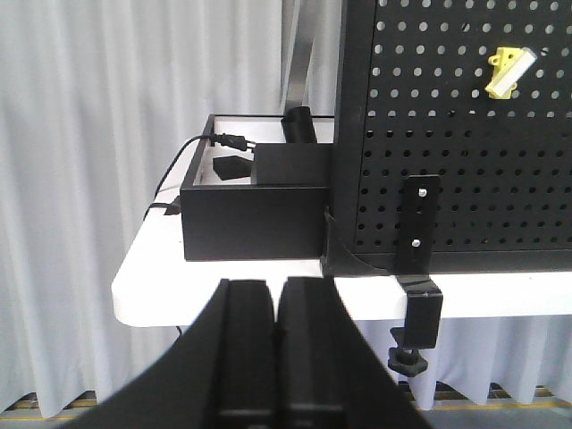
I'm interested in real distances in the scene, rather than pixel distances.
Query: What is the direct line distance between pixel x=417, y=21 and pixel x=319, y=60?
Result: Approximately 72.6 cm
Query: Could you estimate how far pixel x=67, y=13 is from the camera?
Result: Approximately 96.1 cm
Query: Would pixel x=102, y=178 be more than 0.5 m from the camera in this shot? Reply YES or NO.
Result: YES
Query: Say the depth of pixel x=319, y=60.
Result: Approximately 102.3 cm
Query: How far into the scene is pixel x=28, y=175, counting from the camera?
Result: Approximately 109.4 cm
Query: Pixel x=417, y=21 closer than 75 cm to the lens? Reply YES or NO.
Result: YES
